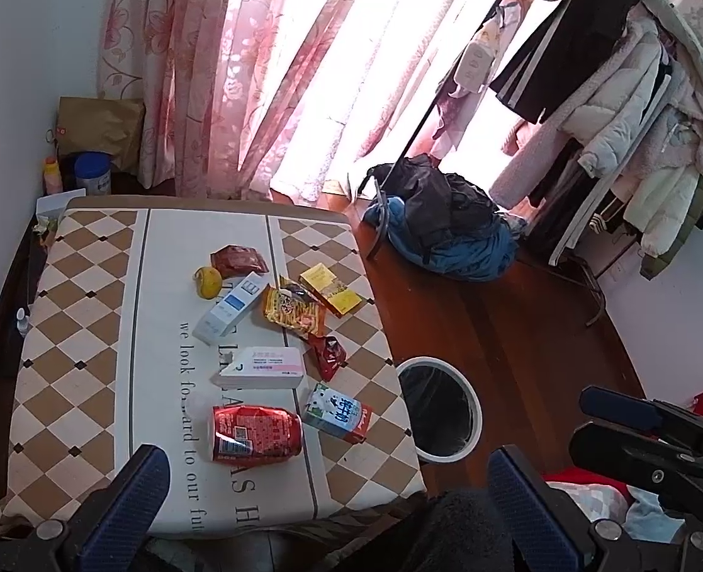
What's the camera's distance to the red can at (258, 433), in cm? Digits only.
40.9

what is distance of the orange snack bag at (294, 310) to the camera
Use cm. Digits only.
57.6

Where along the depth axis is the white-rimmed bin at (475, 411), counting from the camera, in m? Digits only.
0.834

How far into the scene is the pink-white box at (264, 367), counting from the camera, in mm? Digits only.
487

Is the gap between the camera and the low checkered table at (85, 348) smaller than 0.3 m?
No

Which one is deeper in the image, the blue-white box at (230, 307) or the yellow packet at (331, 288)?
yellow packet

